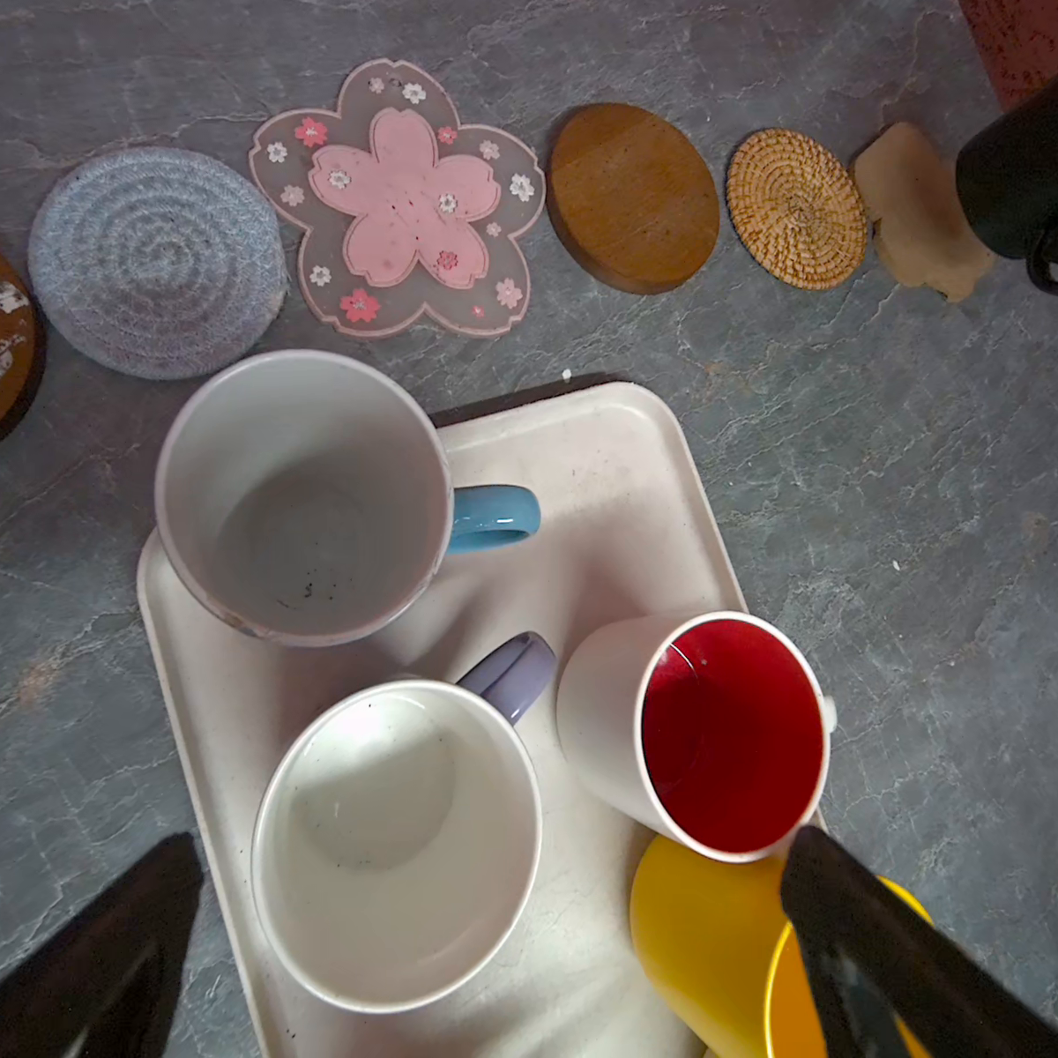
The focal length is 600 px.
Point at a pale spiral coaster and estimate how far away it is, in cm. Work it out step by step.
Location: (154, 240)
Endpoints: (157, 148), (157, 378)
Span in the image = 378 - 148 = 230 px
Physical span: about 10.6 cm
Depth = focal length * physical span / span in the image = 600 * 10.6 / 230 = 27.7 cm
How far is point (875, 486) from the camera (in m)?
0.371
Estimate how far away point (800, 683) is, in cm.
23.5
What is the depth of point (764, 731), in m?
0.253
